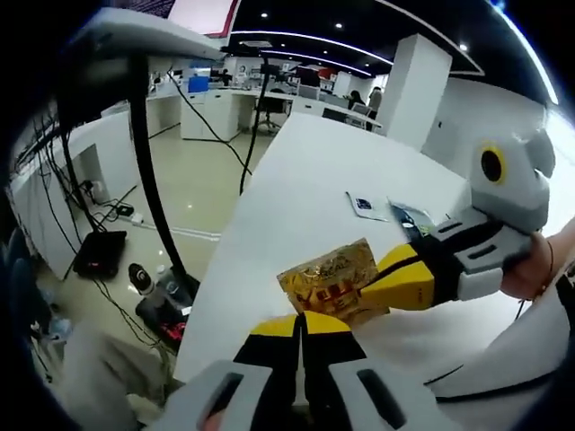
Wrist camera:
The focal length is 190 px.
### Depth comparison between the white table at pixel (305, 180) and the surface at (203, 129): which is farther?
surface at (203, 129)

### Estimate the distance from the camera to the gold foil sachet at pixel (331, 277). Measure in centimeters. Number only.
11.5

### Is it the surface at (268, 163) or the surface at (238, 298) that's closer to the camera?
surface at (238, 298)

### Distance of the surface at (178, 225) from the lens, in centimeters? Number only.
108.3

### What is the depth value of the surface at (252, 80), in centimeters? Number only.
377.6

